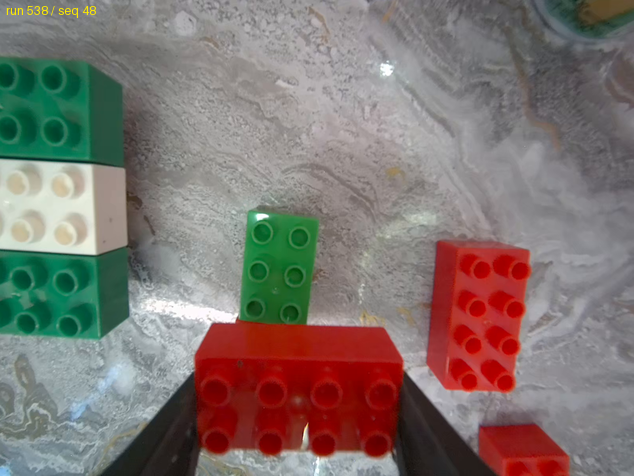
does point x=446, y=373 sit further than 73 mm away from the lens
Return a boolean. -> True
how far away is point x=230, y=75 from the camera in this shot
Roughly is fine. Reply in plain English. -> The scene depth at point x=230, y=75 is 123 mm.
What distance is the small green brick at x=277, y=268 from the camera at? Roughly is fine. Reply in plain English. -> The camera sees the small green brick at x=277, y=268 at a depth of 117 mm.
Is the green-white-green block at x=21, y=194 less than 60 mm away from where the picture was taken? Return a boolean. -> False
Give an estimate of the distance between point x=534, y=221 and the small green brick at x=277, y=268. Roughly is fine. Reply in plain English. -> Going straight from point x=534, y=221 to the small green brick at x=277, y=268 covers 130 mm.
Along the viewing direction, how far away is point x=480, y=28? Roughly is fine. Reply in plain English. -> Point x=480, y=28 appears at a camera distance of 129 mm.
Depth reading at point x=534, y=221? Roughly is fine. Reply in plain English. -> The depth of point x=534, y=221 is 144 mm.
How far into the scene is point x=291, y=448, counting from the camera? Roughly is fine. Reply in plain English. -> Point x=291, y=448 has a depth from the camera of 81 mm.
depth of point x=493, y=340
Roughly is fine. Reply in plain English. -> The camera sees point x=493, y=340 at a depth of 128 mm.
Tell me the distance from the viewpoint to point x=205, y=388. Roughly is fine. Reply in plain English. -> The camera is separated from point x=205, y=388 by 74 mm.
